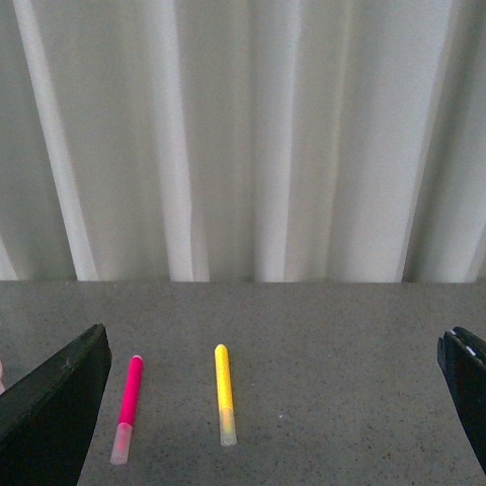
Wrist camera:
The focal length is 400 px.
Prompt: Euclidean distance, fingertips → the pink pen?
Response: 39.2 centimeters

